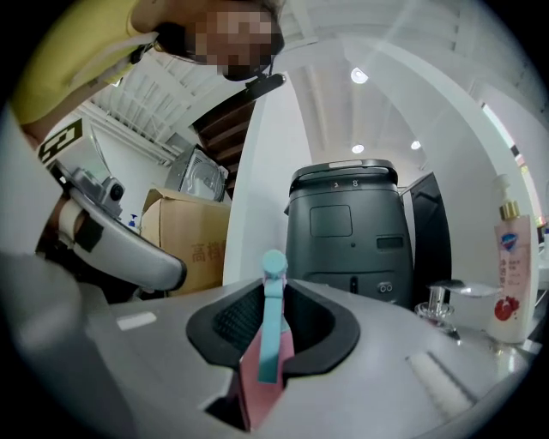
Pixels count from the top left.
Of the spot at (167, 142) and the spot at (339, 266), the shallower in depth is the spot at (339, 266).
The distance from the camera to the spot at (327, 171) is 479 mm.
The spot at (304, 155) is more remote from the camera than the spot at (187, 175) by 869 mm.
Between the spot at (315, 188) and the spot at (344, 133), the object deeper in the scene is the spot at (344, 133).
